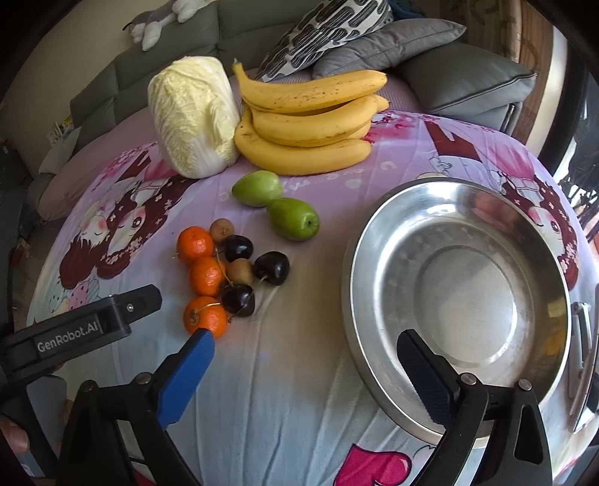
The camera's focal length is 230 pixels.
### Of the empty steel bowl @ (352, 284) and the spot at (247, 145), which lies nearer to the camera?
The empty steel bowl @ (352, 284).

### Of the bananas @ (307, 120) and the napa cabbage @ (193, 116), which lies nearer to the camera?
The napa cabbage.

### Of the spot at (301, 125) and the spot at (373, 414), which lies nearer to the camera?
The spot at (373, 414).

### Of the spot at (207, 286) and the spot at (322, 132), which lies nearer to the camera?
The spot at (207, 286).

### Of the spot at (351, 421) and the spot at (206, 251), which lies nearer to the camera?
The spot at (351, 421).

